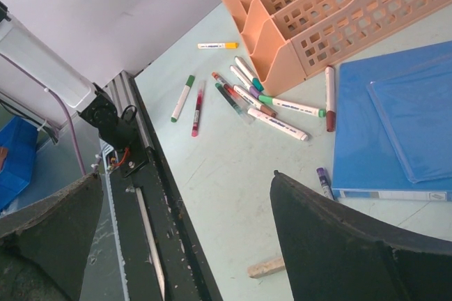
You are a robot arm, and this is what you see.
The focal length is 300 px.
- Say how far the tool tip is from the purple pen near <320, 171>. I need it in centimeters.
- Approximately 31.3 centimeters.
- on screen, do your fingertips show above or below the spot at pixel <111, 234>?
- Above.
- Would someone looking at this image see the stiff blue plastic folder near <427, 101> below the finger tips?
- No.
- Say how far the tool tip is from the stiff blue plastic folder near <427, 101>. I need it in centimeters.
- Approximately 36.8 centimeters.
